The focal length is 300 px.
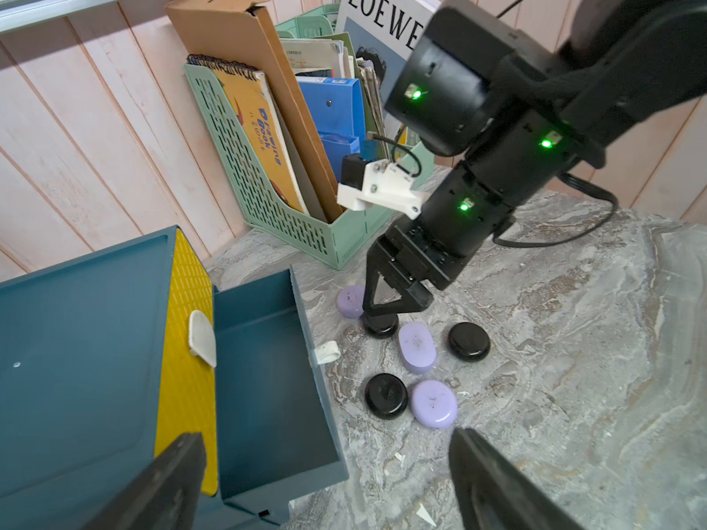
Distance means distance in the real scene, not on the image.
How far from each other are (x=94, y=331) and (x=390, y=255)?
0.215 m

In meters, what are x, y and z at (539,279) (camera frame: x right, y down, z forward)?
(0.259, 0.019, 0.447)

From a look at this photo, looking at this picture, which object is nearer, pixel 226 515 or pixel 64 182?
pixel 226 515

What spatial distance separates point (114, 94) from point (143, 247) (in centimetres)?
31.0

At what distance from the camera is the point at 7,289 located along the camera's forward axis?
8.34 inches

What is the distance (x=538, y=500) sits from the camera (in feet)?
0.217

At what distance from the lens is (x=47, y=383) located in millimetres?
158

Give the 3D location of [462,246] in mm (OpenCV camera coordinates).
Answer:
(84, -13, 244)

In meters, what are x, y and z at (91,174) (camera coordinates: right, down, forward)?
(-0.376, -0.121, 0.396)

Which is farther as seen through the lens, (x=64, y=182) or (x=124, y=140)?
(x=124, y=140)

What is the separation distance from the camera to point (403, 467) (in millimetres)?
309

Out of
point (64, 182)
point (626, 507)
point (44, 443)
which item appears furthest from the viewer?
point (64, 182)

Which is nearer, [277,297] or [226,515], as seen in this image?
[226,515]

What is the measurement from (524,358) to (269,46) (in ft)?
1.383

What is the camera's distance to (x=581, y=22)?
184 millimetres

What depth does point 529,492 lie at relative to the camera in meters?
0.068

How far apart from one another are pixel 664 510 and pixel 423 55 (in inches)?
15.63

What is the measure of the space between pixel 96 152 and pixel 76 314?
0.322 meters

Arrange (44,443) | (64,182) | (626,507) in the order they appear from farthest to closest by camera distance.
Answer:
(64,182) → (626,507) → (44,443)

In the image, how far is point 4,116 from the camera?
1.032 ft

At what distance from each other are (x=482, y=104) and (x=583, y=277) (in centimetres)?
36.4

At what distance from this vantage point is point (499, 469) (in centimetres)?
7.5

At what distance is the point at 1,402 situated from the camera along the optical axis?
0.153 metres
